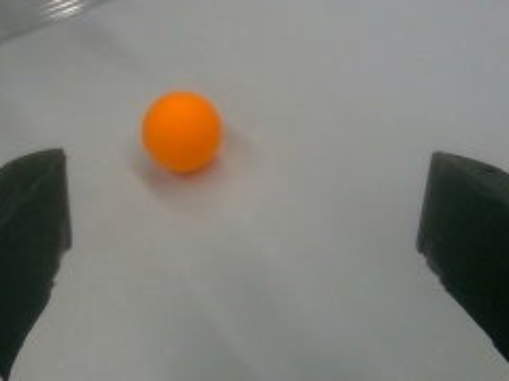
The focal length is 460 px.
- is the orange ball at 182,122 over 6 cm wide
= Nope.
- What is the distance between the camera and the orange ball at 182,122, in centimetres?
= 22.0
